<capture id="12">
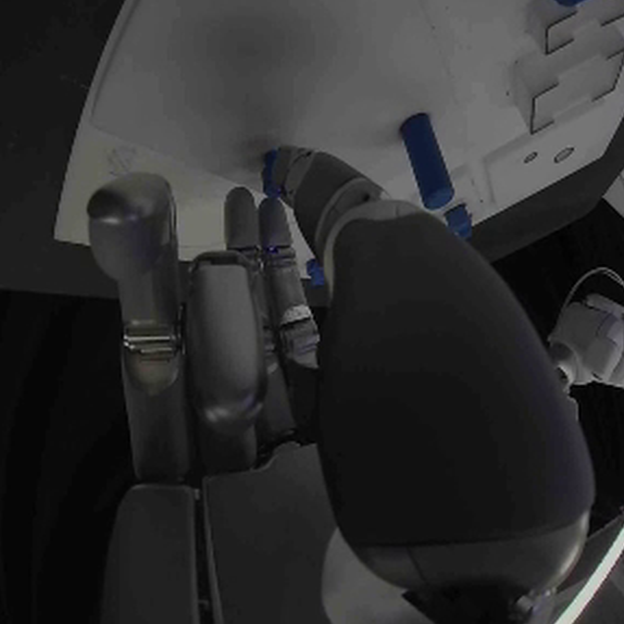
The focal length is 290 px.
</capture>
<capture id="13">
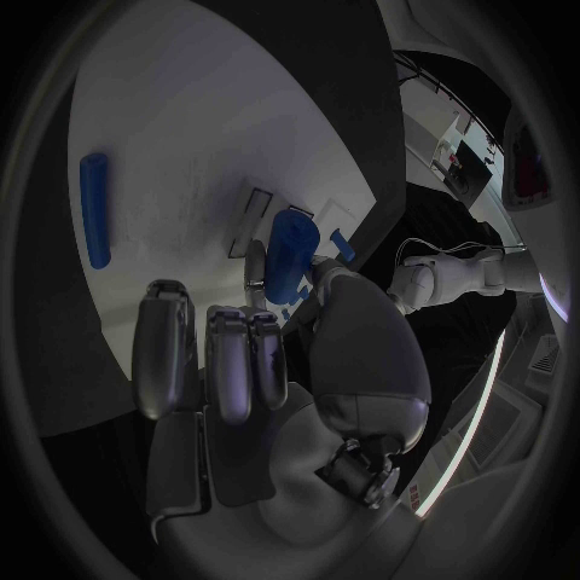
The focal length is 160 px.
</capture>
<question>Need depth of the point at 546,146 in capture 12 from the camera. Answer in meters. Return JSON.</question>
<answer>{"result_m": 0.171}</answer>
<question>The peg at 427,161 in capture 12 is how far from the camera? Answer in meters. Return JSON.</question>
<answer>{"result_m": 0.117}</answer>
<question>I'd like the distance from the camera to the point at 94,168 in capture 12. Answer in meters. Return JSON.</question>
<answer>{"result_m": 0.113}</answer>
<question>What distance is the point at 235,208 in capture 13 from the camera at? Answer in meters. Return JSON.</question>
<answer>{"result_m": 0.117}</answer>
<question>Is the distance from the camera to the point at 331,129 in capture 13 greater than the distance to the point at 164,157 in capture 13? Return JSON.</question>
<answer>{"result": true}</answer>
